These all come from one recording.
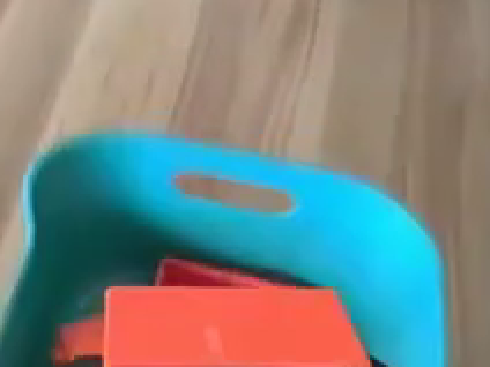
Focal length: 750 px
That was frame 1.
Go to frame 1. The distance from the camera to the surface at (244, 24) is 0.421 m.
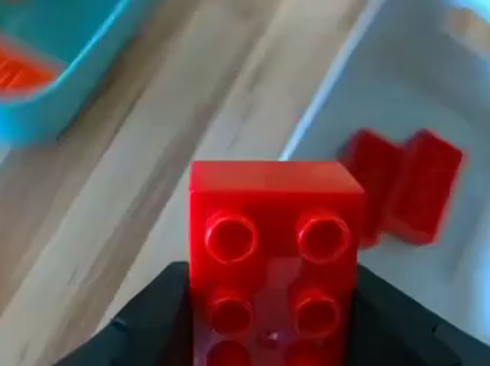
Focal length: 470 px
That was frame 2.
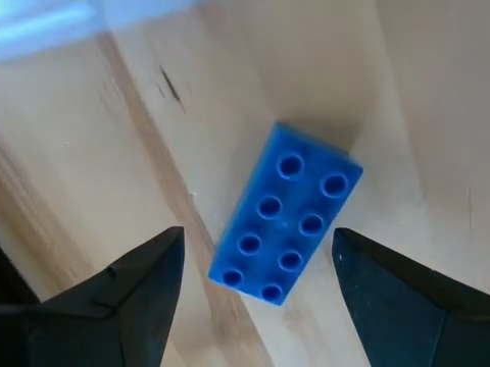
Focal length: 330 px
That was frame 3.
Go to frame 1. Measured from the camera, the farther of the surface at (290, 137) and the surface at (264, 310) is the surface at (290, 137).
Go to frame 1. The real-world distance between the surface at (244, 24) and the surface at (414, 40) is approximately 0.095 m.
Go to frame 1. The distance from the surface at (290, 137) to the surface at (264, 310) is 0.284 m.
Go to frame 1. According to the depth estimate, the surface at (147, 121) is 0.371 m from the camera.
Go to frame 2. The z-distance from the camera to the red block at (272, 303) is 0.089 m.
